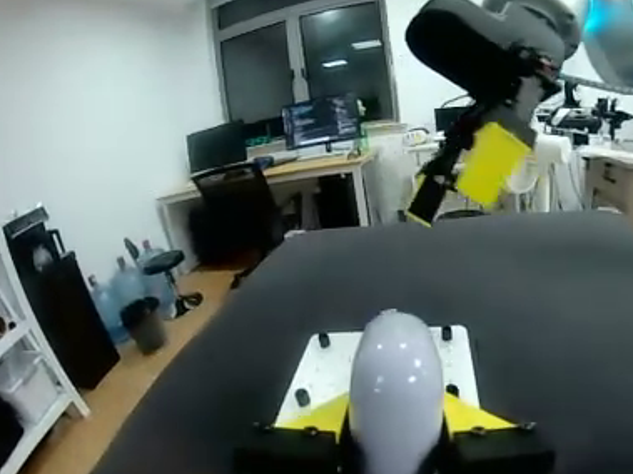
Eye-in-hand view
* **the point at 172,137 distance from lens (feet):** 9.2
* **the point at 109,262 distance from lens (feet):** 7.0
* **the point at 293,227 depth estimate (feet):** 6.8
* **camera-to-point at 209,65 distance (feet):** 10.1
